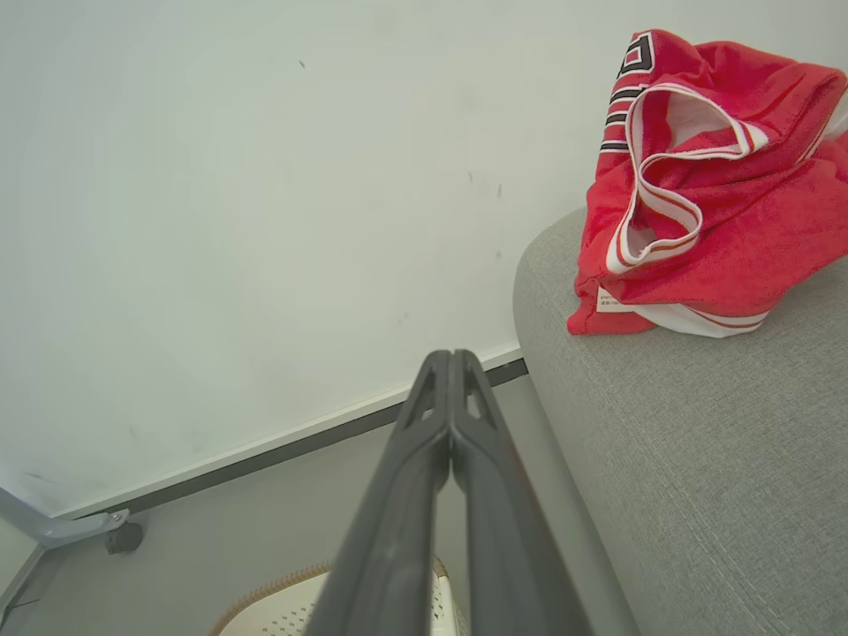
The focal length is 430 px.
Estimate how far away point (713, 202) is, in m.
0.248
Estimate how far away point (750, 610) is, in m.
0.190
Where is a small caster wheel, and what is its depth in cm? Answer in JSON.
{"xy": [124, 537], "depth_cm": 81.3}
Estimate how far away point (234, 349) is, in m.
0.730
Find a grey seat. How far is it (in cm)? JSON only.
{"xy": [798, 456], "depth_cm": 20.4}
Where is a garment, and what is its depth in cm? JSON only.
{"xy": [732, 195], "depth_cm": 24.3}
